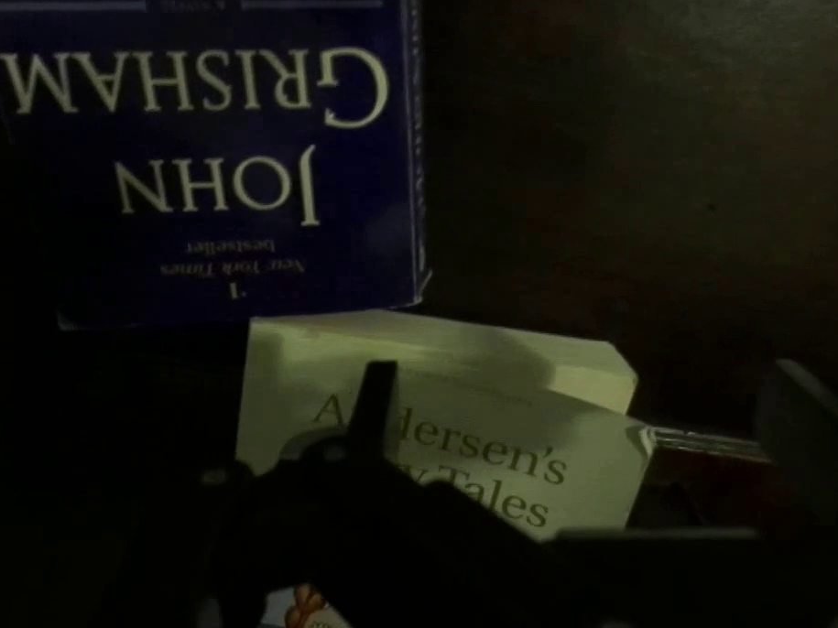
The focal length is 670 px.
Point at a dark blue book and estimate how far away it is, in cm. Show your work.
Location: (233, 153)
Edges: (16, 149), (422, 141)
Size in pixels = √((422 - 16)² + (149 - 141)²) = 406 px
True size ≈ 10.7 cm
Depth = focal length · true size / size in pixels = 670 · 10.7 / 406 = 17.7 cm
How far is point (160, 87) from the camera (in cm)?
17.2
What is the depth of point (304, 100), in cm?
17.8
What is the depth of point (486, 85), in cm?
20.6
